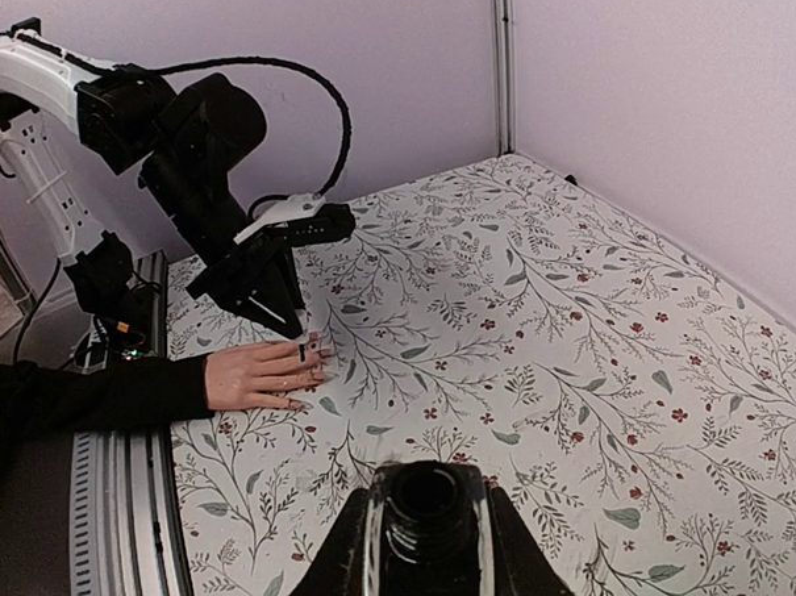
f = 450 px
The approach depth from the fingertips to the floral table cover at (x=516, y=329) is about 36.3 cm.
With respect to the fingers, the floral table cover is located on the right.
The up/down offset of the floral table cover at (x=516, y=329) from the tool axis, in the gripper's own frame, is 17.8 cm down.
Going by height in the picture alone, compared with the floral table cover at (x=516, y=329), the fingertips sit lower.
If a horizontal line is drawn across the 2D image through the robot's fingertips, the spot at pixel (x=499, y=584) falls below it.
